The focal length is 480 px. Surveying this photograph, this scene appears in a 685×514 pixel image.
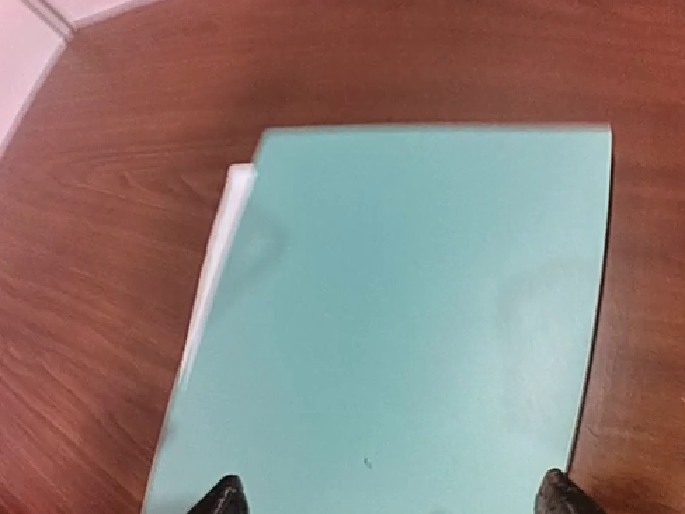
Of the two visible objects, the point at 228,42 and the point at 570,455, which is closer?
the point at 570,455

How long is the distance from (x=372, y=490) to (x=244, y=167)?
234mm

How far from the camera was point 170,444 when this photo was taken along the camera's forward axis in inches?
11.20

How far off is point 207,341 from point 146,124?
243 millimetres

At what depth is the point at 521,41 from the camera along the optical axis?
286mm

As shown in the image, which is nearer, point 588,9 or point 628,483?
point 628,483

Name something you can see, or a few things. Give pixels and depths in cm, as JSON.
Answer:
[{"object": "folder", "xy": [411, 326], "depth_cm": 24.9}]

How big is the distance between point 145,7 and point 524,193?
1.847ft

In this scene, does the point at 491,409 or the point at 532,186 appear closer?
the point at 491,409

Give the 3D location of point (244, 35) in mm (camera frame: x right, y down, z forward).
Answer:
(-95, -207, 414)

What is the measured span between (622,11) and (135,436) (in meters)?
0.451

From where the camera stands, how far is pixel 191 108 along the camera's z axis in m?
0.402

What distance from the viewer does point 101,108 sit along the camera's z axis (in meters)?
0.483

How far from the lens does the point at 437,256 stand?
257 millimetres

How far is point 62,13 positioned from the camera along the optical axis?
2.147 feet

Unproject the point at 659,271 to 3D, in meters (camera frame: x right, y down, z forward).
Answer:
(0.158, 0.008, 0.204)

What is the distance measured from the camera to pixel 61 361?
36.2 centimetres

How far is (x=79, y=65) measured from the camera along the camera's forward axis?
0.574 metres
